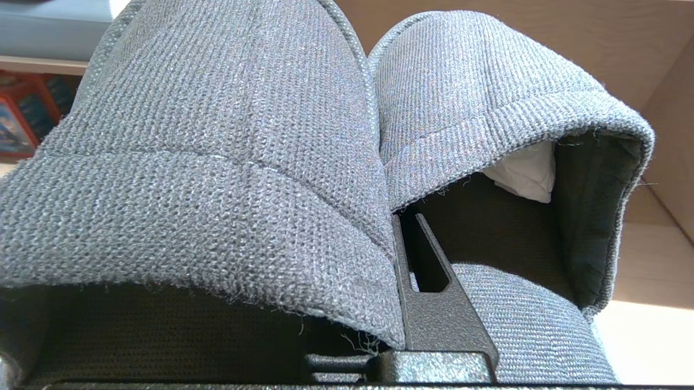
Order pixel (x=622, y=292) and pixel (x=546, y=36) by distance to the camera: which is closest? pixel (x=622, y=292)
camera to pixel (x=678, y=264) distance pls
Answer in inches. 34.8 in
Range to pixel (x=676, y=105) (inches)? 40.5 in
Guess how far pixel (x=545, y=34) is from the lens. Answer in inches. 40.5 in
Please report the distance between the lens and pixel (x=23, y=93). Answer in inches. 37.1 in
